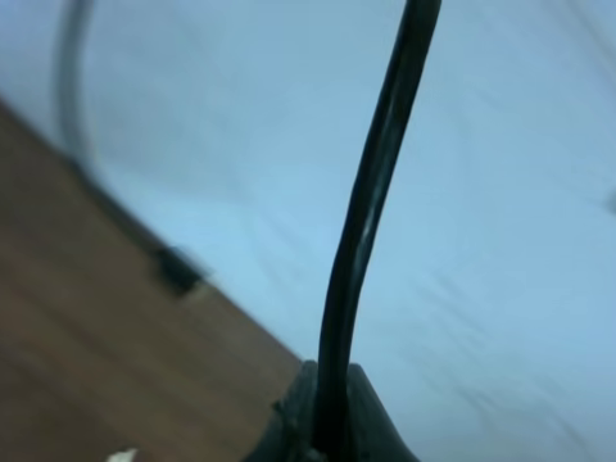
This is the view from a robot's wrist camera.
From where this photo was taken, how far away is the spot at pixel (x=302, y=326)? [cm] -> about 42.0 cm
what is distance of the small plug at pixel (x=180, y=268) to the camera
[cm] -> about 41.6 cm
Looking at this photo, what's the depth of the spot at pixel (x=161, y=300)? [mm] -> about 389 mm
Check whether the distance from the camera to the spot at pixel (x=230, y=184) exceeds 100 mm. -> yep
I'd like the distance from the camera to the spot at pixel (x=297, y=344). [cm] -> about 44.2 cm
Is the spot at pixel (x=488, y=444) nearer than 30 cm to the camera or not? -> nope
